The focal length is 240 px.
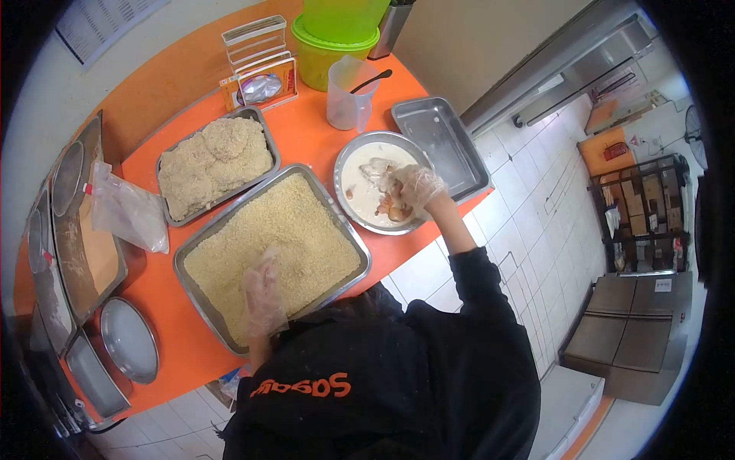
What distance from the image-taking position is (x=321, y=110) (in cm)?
55.1

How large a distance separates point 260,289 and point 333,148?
0.368m

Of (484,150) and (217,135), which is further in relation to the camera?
(484,150)

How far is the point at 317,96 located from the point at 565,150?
340.3 centimetres

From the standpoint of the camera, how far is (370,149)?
52.1cm

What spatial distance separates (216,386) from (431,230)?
691mm

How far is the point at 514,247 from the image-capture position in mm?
1618

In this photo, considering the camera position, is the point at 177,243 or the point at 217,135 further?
the point at 177,243

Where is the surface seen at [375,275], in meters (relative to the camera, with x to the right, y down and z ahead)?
(0.051, 0.110, 0.546)

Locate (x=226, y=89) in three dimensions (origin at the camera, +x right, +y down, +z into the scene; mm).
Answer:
(-282, -307, 396)

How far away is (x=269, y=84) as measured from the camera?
470 millimetres

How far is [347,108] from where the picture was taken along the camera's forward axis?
49.1 centimetres

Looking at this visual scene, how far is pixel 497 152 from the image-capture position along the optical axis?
1.680 m

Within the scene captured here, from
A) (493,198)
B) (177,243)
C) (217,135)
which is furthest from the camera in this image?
(493,198)

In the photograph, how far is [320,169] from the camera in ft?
1.828

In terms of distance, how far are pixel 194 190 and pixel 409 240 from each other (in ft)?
1.643

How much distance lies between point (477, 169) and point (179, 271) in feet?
2.641

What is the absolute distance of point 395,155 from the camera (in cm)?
53.1

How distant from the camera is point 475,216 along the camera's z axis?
1.566m

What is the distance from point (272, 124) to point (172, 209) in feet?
1.073

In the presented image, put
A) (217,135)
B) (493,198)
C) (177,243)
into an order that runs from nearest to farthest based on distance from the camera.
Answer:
(217,135) < (177,243) < (493,198)

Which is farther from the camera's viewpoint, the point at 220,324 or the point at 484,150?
the point at 484,150

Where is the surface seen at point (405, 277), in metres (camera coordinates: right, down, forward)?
(0.321, 0.307, 1.435)
